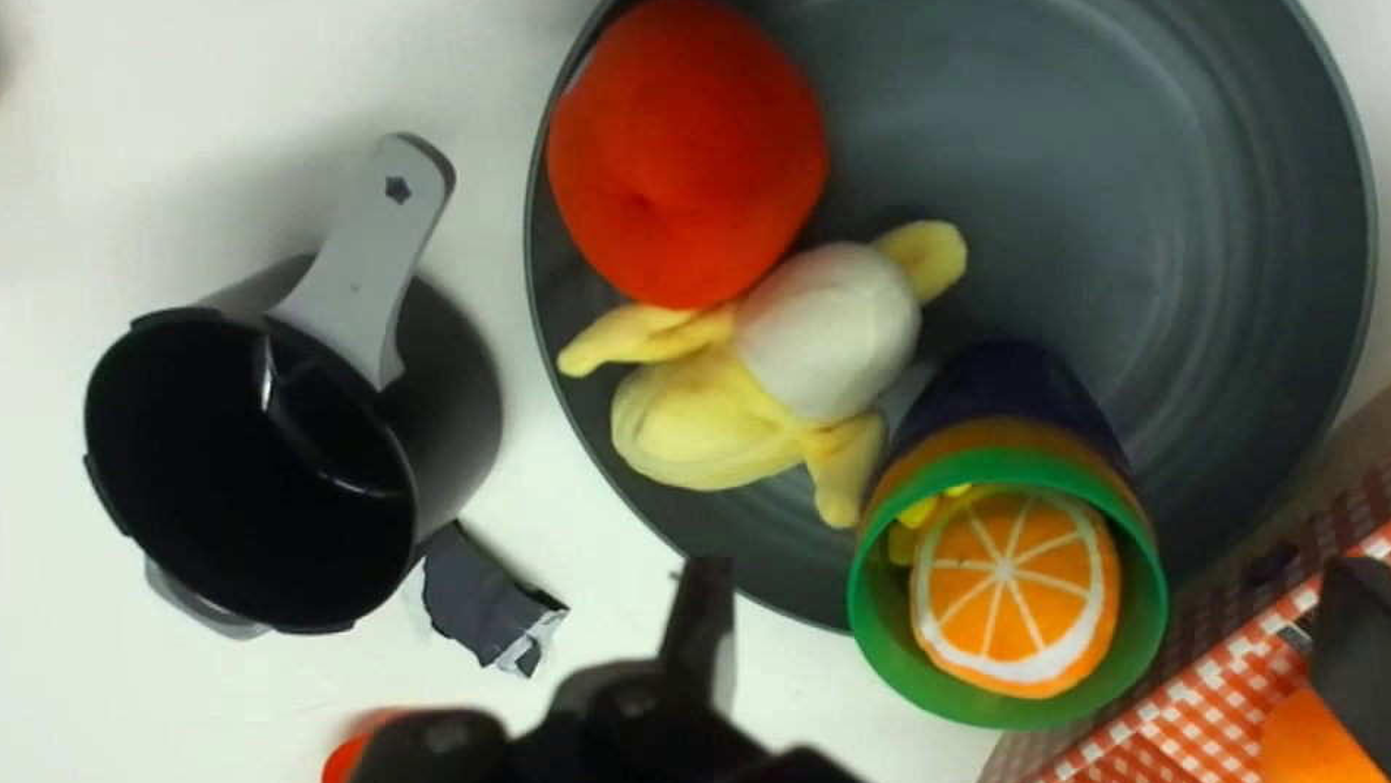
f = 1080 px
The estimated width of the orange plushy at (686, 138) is 0.071 m.
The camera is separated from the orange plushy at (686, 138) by 0.267 m.
